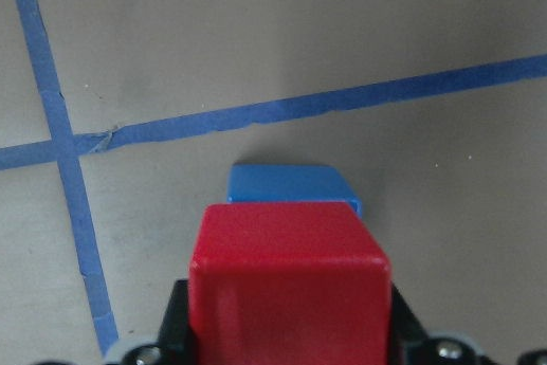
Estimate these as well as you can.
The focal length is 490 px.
Input: how far the red block at <287, 291> from gripper fingers
Tell me briefly.
Output: Close to 4.6 cm.
